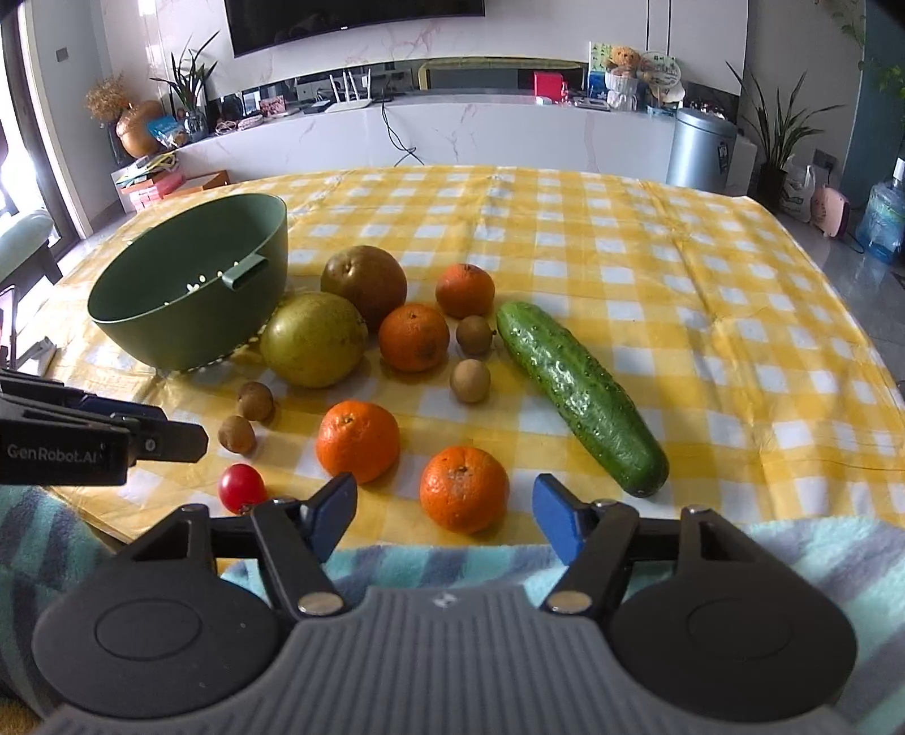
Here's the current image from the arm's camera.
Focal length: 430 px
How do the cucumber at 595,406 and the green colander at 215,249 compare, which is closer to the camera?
cucumber
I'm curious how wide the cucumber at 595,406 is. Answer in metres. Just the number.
0.036
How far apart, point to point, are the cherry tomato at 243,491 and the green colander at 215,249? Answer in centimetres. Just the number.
29.4
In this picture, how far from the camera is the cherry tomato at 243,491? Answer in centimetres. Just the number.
20.9
